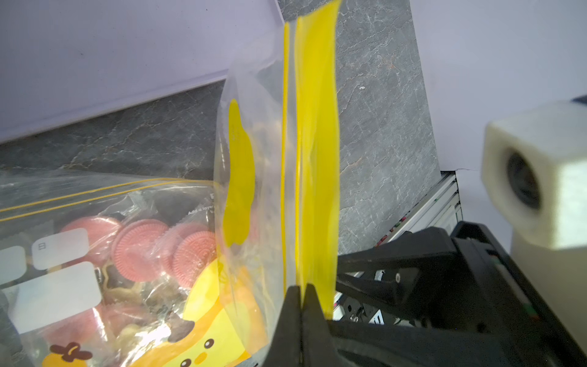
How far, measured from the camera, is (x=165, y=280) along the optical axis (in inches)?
6.40

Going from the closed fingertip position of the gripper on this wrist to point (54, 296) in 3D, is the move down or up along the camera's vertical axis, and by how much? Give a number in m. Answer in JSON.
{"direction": "down", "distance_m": 0.019}

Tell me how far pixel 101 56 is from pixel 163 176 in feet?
0.324

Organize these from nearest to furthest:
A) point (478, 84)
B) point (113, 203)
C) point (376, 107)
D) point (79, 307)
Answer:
point (79, 307) < point (113, 203) < point (376, 107) < point (478, 84)

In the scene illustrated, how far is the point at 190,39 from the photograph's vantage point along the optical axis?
0.196 metres

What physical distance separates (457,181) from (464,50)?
0.270 metres

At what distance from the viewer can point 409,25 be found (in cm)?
38.5

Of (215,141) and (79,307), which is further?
(215,141)

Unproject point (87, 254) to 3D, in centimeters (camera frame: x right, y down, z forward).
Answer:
(-14.6, 4.9, 14.5)

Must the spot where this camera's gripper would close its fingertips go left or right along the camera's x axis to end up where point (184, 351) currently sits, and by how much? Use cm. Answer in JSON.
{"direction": "left", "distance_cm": 8.8}

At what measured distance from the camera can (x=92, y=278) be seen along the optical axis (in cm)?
14.3

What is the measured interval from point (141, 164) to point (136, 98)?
0.052 metres

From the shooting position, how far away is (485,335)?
0.075m

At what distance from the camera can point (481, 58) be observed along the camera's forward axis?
367 millimetres

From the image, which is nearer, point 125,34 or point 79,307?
point 79,307

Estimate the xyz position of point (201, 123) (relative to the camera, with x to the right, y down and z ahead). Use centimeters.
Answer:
(-9.4, -5.4, 20.6)

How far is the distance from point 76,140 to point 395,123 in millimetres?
414

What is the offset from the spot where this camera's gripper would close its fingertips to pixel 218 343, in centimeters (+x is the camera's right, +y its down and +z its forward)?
(-6.6, 8.0, 8.1)

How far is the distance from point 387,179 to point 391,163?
0.028 m

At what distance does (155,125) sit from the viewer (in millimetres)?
187

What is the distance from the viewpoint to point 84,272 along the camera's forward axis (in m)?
0.142

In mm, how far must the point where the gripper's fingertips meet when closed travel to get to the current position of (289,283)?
6

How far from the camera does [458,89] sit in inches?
15.94

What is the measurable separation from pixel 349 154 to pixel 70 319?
12.46 inches

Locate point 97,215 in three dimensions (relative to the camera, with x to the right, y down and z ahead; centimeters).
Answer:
(-15.2, 2.5, 15.8)

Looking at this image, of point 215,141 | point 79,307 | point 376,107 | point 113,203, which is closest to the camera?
point 79,307

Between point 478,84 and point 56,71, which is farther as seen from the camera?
point 478,84
